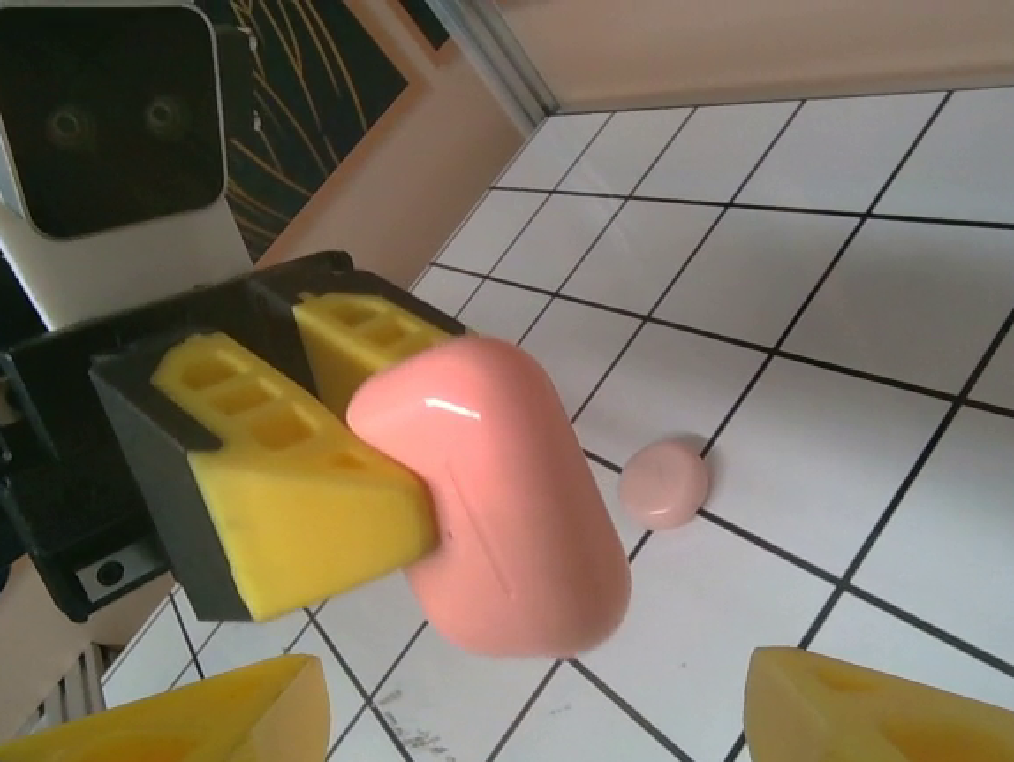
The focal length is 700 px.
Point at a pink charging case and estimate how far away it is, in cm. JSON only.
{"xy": [527, 575], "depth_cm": 11.4}
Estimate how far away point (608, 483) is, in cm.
40.7
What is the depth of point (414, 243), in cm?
75.0
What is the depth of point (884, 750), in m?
0.06
